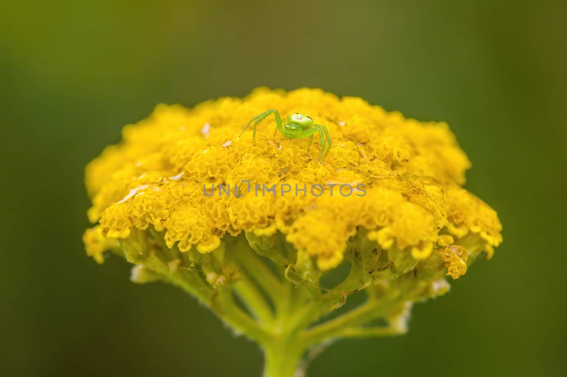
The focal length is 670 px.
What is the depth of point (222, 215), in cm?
9.4
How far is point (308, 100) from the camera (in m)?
0.12
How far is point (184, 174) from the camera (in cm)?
10.3
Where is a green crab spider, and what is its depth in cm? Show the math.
Location: (295, 130)
Opposite edges: (252, 118), (330, 139)
Apparent span = √((330 - 252)² + (139 - 118)²) = 81 px
Real span ≈ 1.2 cm
Distance = focal length × real span / apparent span = 670 × 1.2 / 81 = 9.9 cm
